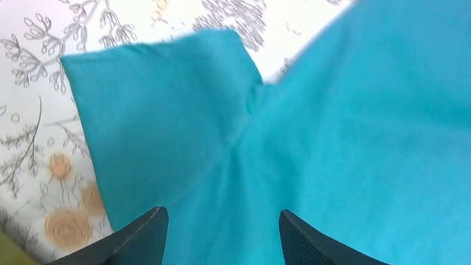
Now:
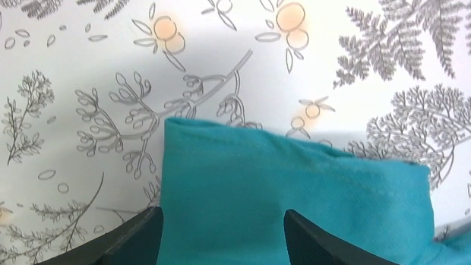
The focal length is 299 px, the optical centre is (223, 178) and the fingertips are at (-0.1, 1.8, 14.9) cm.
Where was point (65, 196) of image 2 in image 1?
[19, 123]
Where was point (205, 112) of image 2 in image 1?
[92, 28]
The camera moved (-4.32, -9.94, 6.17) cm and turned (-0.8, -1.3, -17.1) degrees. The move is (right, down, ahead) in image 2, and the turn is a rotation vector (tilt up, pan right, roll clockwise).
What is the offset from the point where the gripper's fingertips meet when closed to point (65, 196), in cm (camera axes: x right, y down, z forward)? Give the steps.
Same point in image 1: (19, 123)
Lens distortion: small
With the camera's turn undone = (19, 123) rotated by (0.8, 1.3, 17.1) degrees = (53, 64)
Shift in y = 64 - 196 = -132 px
Pixels from centre = 64 - 178 = -114 px
Depth = (focal length * move down - pixels from centre * move ahead) / shift = (299 * (-9.94) - (-114) * 6.17) / (-132) = (-2972.06 - (-703.38)) / (-132) = -2268.68 / (-132) = 17.2 cm
Right of the camera = (x - centre x) * depth / focal length = (65 - 223) * 17.2 / 299 = -9.1 cm
Down from the camera = (y - centre y) * depth / focal length = (196 - 178) * 17.2 / 299 = 1.0 cm
From the fingertips = (right, down, depth) - fingertips = (-9.1, 1.0, 17.2) - (-0.1, 1.8, 14.9) = (-9.0, -0.8, 2.3) cm
Would closing now pinch that exact spot? no
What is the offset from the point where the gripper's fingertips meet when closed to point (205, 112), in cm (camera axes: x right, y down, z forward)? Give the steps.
Same point in image 1: (92, 28)
Lens distortion: small
With the camera's turn undone = (92, 28) rotated by (0.8, 1.3, 17.1) degrees = (149, -7)
Shift in y = -7 - 112 = -119 px
Pixels from centre = -7 - 178 = -185 px
Depth = (focal length * move down - pixels from centre * move ahead) / shift = (299 * (-9.94) - (-185) * 6.17) / (-119) = (-2972.06 - (-1141.45)) / (-119) = -1830.61 / (-119) = 15.4 cm
Right of the camera = (x - centre x) * depth / focal length = (205 - 223) * 15.4 / 299 = -0.9 cm
Down from the camera = (y - centre y) * depth / focal length = (112 - 178) * 15.4 / 299 = -3.4 cm
From the fingertips = (right, down, depth) - fingertips = (-0.9, -3.4, 15.4) - (-0.1, 1.8, 14.9) = (-0.8, -5.2, 0.5) cm
Would closing now pinch that exact spot? no
